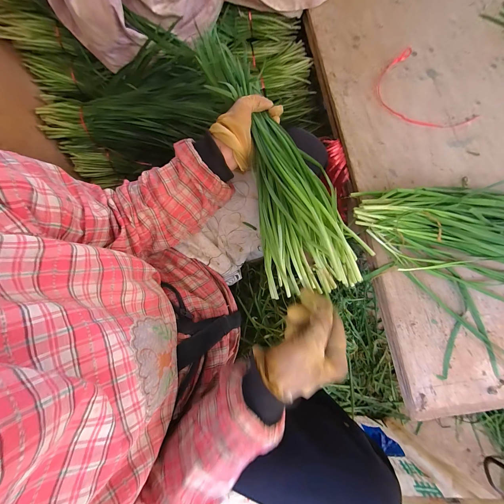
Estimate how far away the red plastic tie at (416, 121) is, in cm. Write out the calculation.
Endpoints: (396, 56), (465, 125)
Actual span ~ 18.5 cm
Apparent span = sqrt((465 - 396)**2 + (125 - 56)**2) = 98 px
Focal length ~ 220 px
Distance = focal length * actual span / apparent span = 220 * 18.5 / 98 = 41.5 cm
